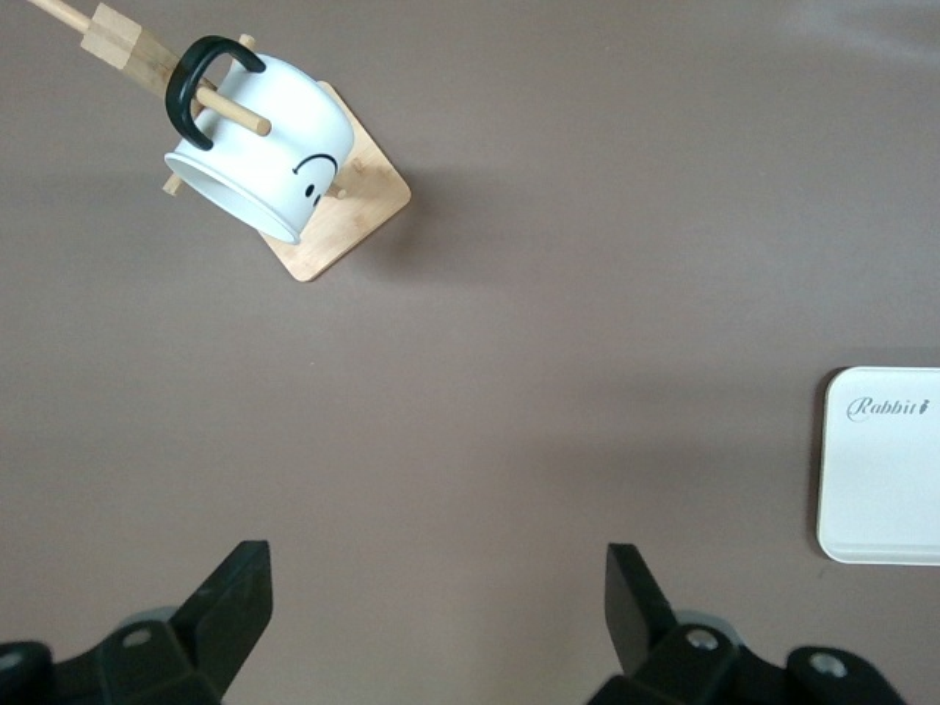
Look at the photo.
Camera view: the black handle at (x=210, y=47) left or right of the gripper? Answer: Left.
left or right of the jaws: the cup at (x=269, y=179) Answer: Left.
How far does the hand have to reach forward to get level with the black handle at (x=210, y=47)? Answer: 164mm.
